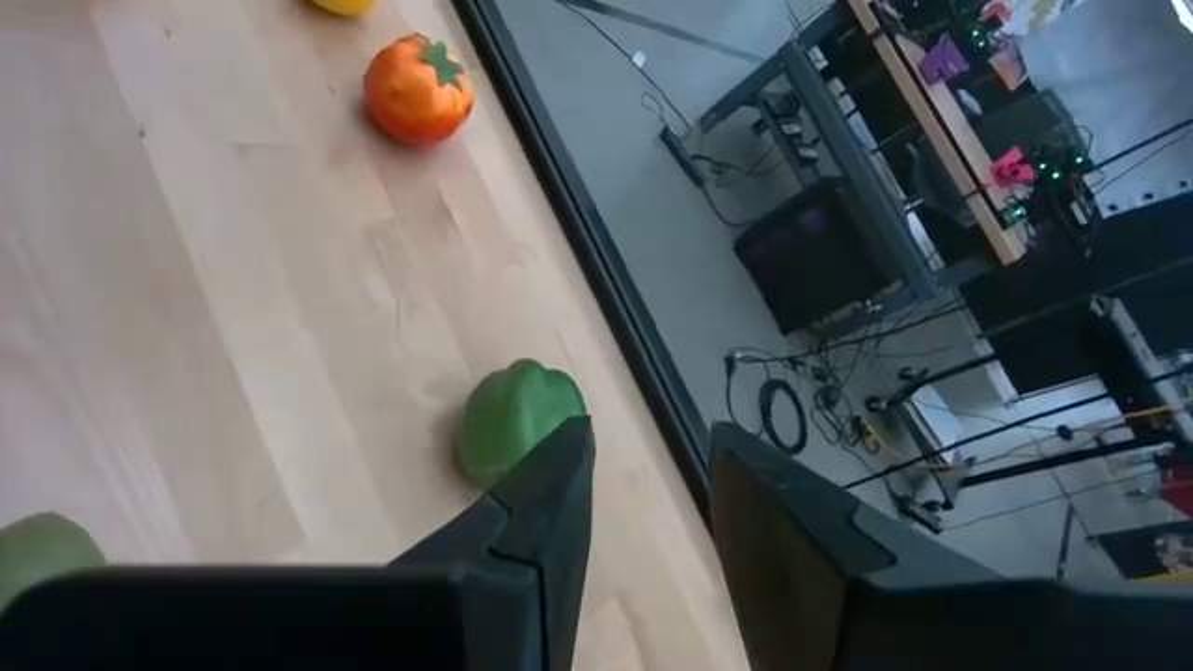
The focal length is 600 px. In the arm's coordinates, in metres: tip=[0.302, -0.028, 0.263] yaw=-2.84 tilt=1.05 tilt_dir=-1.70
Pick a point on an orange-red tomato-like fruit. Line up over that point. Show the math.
Orange-red tomato-like fruit: pixel (420, 95)
Going straight down, the gripper lands at: (293, 609)
Gap right in the image ≈ -0.012 m, after correcting for the viewing angle (in raw pixels, the point is right of the landing spot)
Gap up in the image ≈ 0.337 m
Image right, in the arm's axes = (cos(yaw), sin(yaw)) = (cos(-2.84), sin(-2.84)) = (-0.955, -0.297)
Image up, in the arm's axes = (-sin(yaw), cos(yaw)) = (0.297, -0.955)
Move = gap right * image right + gap up * image up = -0.012 * (-0.955, -0.297) + 0.337 * (0.297, -0.955) = (0.112, -0.318) m
Goal = tip + move = (0.302, -0.028) + (0.112, -0.318) = (0.414, -0.346) m
Distance to move = sqrt(0.112^2 + (-0.318)^2) = 0.337 m
Lined up before moving (within 0.02 m)? 0.337 >= 0.02, so no
